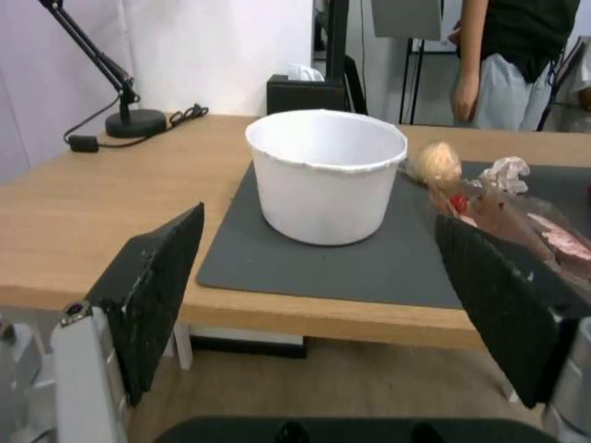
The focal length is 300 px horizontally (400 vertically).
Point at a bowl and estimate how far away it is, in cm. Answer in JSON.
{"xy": [325, 173], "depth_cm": 33.7}
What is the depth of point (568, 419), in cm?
6.8
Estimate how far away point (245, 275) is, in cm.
35.4
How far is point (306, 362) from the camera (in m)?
1.255
